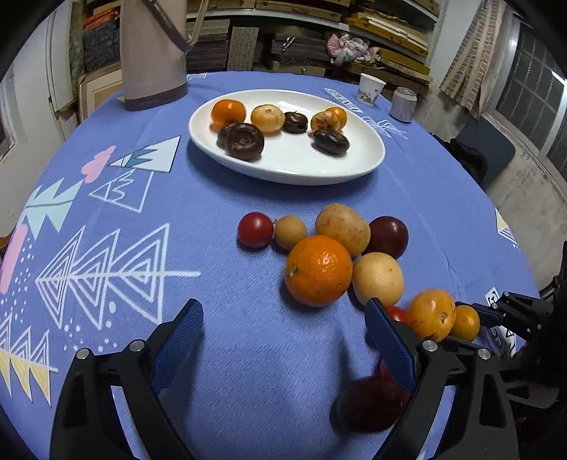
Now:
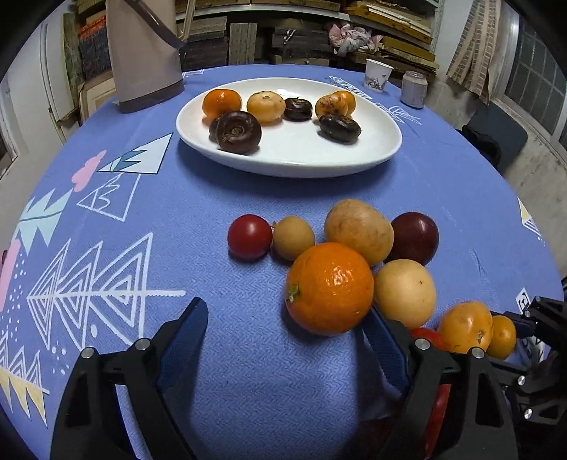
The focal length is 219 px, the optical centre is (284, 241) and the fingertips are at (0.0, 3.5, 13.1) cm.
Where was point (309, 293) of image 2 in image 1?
[305, 270]
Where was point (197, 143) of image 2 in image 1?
[208, 148]
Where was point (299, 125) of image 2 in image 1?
[296, 136]
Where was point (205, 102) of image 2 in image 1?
[213, 110]
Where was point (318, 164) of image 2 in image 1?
[312, 174]
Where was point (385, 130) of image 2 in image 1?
[371, 145]
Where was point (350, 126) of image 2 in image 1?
[340, 141]
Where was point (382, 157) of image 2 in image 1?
[366, 170]
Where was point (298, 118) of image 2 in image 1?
[295, 130]
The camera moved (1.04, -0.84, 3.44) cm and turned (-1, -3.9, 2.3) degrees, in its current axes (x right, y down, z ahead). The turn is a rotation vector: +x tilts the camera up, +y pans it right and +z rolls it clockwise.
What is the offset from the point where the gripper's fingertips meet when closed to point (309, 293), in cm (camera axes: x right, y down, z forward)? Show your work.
Match in image 1: (305, 270)
Lens distortion: small
With the camera's turn undone = (305, 270) rotated by (1, 3.9, -2.3) degrees = (321, 265)
Parallax in y = 265 − 293 = -28 px
Pixels from centre = 265 − 241 = 24 px
Depth = (focal length × move down − pixels from centre × move ahead) ÷ parallax = (219 × (-0.84) − 24 × 3.44) ÷ (-28) = (-183.96 − 82.56) ÷ (-28) = -266.52 ÷ (-28) = 9.5 cm
Right of the camera = (x − centre x) × depth ÷ focal length = (309 − 284) × 9.5 ÷ 219 = 1.1 cm
Down from the camera = (y − centre y) × depth ÷ focal length = (293 − 241) × 9.5 ÷ 219 = 2.3 cm
From the fingertips = (right, down, depth) − fingertips = (1.1, 2.3, 9.5) − (0.0, 3.5, 13.1) = (1.1, -1.2, -3.6) cm
Between the fingers? no
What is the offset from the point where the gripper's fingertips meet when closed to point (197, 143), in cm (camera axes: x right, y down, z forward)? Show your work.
Match in image 1: (208, 148)
Lens distortion: too large to triangulate
Depth ≈ 15.4 cm
Right of the camera ≈ -7.0 cm
Down from the camera ≈ -7.9 cm
From the fingertips = (right, down, depth) − fingertips = (-7.0, -7.9, 15.4) − (0.0, 3.5, 13.1) = (-7.0, -11.4, 2.3) cm
Between the fingers? no
